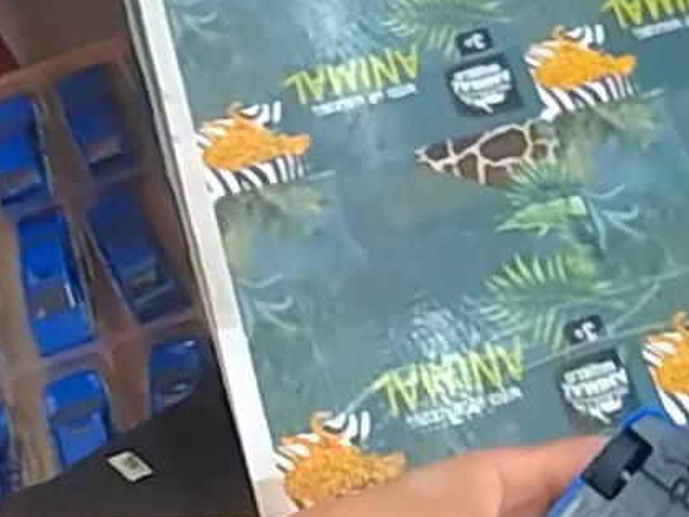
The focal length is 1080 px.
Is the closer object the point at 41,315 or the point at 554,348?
the point at 554,348

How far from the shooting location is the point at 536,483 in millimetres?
341

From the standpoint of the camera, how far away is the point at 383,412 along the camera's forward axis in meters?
0.401

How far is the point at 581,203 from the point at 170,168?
17.0 centimetres

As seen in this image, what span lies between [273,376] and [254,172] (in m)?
0.087

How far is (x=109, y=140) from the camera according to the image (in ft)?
3.228

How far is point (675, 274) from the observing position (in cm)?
41.9

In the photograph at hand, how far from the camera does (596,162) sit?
441mm

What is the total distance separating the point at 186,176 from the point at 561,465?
0.649 ft

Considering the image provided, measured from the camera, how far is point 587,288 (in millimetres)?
418

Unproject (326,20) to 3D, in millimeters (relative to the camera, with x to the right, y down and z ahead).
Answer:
(-8, -104, 473)

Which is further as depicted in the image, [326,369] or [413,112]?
[413,112]

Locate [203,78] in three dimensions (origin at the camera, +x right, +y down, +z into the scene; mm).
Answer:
(-61, -77, 468)

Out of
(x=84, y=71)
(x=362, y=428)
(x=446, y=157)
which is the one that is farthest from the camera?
(x=84, y=71)

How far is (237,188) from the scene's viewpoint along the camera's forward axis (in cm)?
44.4

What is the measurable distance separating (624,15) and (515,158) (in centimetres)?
8.8

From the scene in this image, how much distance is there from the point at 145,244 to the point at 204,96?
47.7cm

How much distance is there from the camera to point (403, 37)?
0.470m

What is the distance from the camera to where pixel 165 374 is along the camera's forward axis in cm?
89.6

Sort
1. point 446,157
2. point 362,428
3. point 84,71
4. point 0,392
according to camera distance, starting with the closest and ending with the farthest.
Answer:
point 362,428, point 446,157, point 0,392, point 84,71

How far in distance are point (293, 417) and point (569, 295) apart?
0.384ft

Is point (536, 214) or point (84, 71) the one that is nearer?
point (536, 214)

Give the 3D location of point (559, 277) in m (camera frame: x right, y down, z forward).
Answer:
(0.085, 0.007, 0.421)
